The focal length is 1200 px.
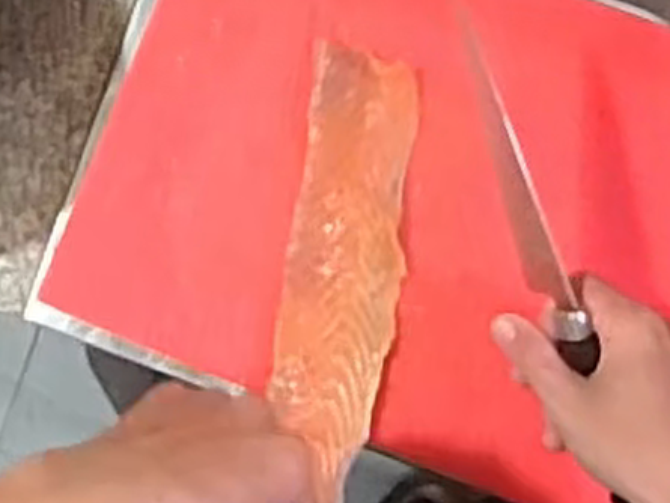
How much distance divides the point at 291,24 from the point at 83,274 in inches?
7.53

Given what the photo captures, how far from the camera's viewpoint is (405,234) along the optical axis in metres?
0.692

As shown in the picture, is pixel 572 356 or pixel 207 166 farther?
pixel 207 166

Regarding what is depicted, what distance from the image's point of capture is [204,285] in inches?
27.43

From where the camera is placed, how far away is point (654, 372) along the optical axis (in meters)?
0.580

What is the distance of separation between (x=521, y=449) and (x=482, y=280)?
0.096 metres

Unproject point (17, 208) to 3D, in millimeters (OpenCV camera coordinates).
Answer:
(-198, -27, 739)

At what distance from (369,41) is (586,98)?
127 mm

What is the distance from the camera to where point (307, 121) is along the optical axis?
0.695m

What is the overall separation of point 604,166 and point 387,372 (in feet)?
0.554

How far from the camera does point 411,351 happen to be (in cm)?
69.4

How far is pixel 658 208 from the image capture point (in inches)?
26.91

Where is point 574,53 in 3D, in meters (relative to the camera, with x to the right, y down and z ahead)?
(0.137, -0.113, 0.696)

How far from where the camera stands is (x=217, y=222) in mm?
697

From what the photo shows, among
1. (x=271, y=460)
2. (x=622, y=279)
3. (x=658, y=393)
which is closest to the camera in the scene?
(x=271, y=460)

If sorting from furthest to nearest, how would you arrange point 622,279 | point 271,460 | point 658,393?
1. point 622,279
2. point 658,393
3. point 271,460

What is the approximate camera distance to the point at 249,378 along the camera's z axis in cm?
68.9

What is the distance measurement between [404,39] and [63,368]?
108.0 cm

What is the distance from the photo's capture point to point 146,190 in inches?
27.62

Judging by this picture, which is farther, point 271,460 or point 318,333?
point 318,333

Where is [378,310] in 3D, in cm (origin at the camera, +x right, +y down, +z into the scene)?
(2.5, 3.4, 68.8)

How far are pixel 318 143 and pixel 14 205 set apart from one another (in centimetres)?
19.9

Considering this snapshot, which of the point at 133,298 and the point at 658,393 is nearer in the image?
the point at 658,393
